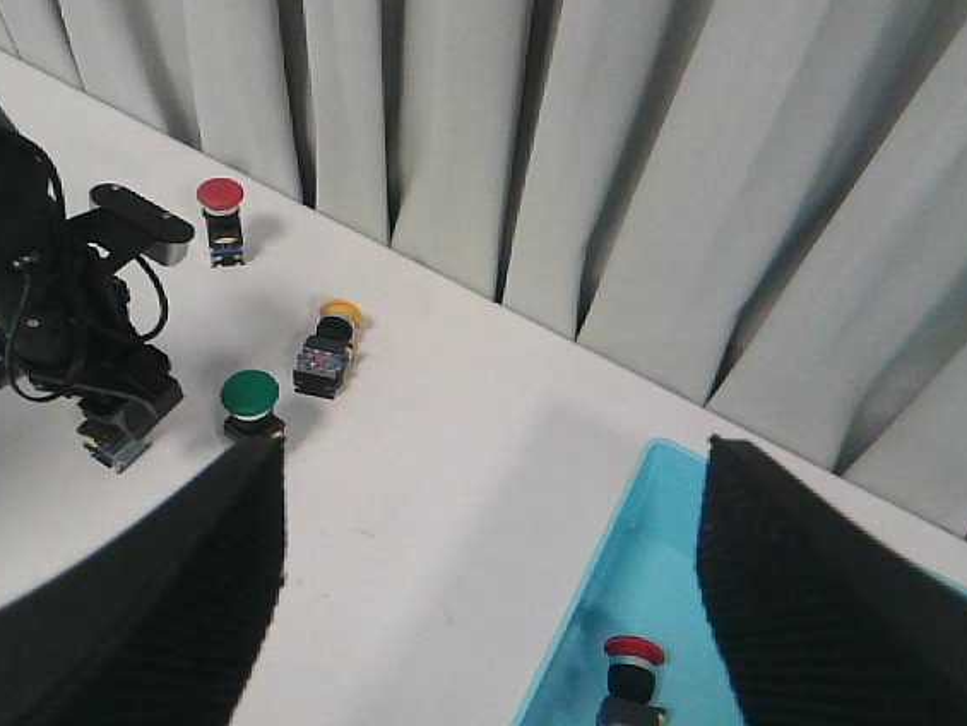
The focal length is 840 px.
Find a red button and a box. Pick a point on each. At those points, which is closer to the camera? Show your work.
Red button: pixel (219, 199), depth: about 71.7 cm
Box: pixel (670, 562), depth: about 61.3 cm
Depths: 61.3 < 71.7
Closer: box
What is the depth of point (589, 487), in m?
0.660
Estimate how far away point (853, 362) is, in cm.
62.7
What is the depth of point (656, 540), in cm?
62.4
